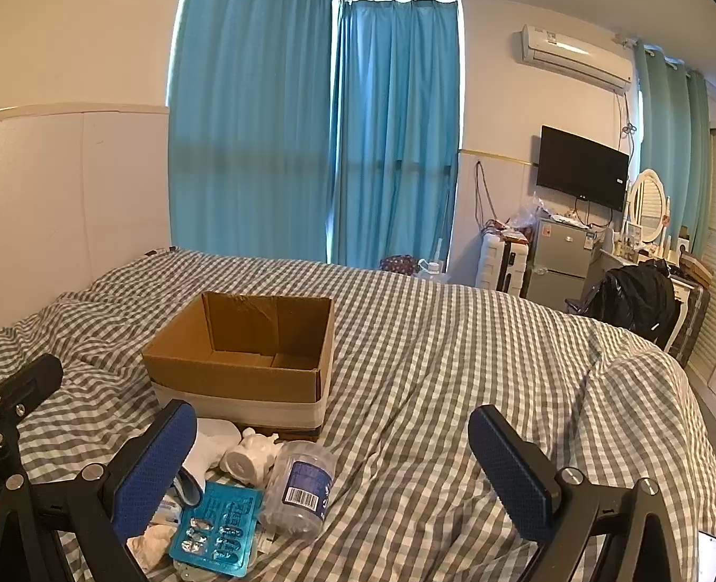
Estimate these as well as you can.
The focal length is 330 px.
Operator: What distance separates pixel (347, 339) from the camera? Tell me briefly.
Robot: 0.54 m.
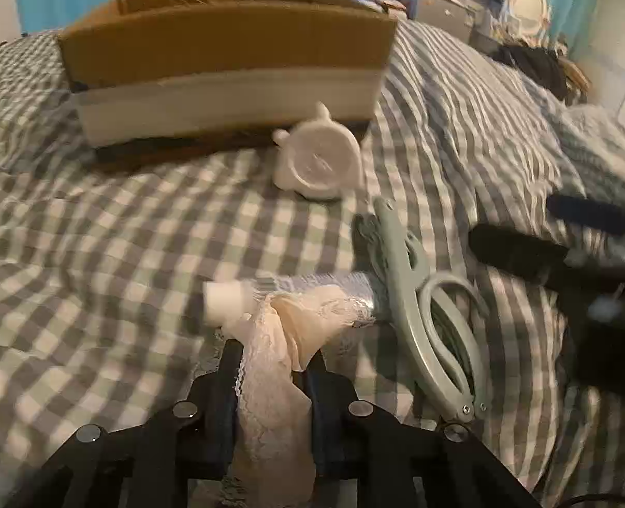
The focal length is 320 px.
Operator: What distance separates pixel (480, 455) from the camera? Tell me briefly.
Robot: 0.06 m.
